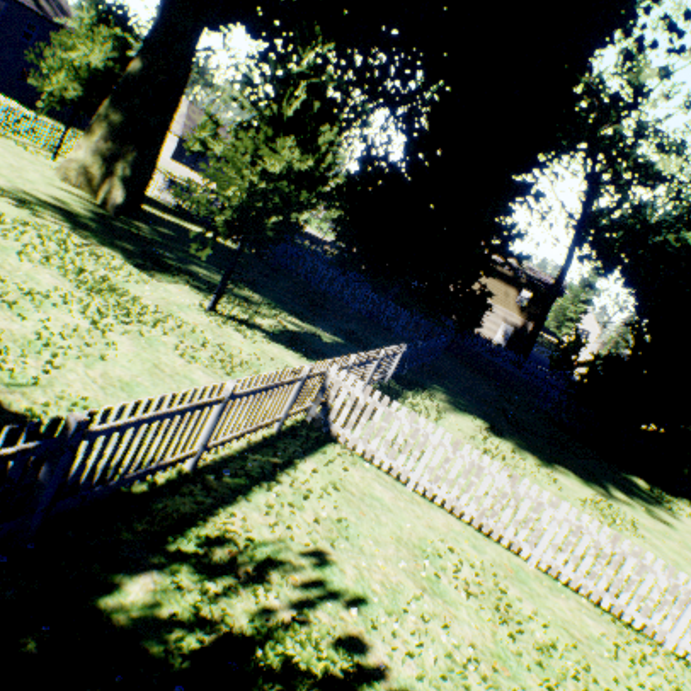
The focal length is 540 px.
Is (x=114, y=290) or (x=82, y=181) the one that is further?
(x=82, y=181)

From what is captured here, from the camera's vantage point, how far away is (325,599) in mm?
6364

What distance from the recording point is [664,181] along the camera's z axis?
36.7 metres

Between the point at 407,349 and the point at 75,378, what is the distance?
35.7 feet

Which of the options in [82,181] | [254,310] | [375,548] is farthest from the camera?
[82,181]

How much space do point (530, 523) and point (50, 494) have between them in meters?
7.49

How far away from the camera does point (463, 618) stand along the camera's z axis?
7.20 metres

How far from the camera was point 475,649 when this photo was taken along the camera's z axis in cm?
672

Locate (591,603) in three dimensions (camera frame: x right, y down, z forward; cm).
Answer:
(429, 445, 929)

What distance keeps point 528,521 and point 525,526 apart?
4.3 inches

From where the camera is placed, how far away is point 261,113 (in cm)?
1379

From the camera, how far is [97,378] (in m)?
8.76

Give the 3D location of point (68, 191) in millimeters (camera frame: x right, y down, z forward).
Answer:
(-10128, -5793, 21206)

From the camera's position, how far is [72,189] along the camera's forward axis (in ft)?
71.7

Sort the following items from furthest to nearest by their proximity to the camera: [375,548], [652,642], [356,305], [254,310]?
[356,305] → [254,310] → [652,642] → [375,548]

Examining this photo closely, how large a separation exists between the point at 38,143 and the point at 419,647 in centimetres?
3111

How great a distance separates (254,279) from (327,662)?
1912 cm

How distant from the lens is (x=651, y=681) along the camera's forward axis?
25.6 ft

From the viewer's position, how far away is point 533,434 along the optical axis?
20305 mm

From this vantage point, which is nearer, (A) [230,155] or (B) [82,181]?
(A) [230,155]

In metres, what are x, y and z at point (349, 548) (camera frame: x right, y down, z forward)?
(0.10, 2.71, 7.53)

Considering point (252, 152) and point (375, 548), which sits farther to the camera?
point (252, 152)

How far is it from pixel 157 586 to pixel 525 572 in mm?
6298
